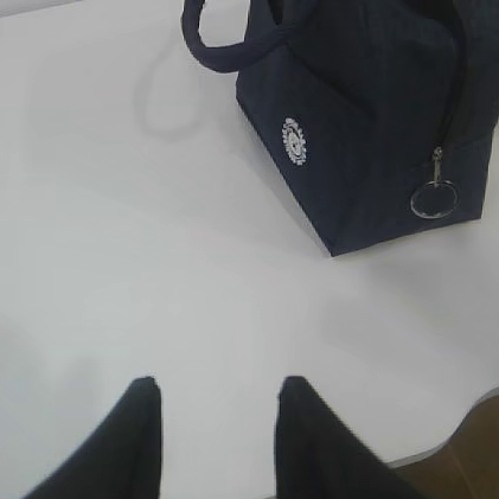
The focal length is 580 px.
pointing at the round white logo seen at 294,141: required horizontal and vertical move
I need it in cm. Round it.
right: 6 cm, up: 0 cm
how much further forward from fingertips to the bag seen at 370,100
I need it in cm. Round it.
about 25 cm
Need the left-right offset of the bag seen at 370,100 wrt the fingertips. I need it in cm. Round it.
right: 9 cm
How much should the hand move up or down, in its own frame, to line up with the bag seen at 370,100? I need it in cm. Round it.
up: 4 cm
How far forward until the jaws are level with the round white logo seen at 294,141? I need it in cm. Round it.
about 33 cm
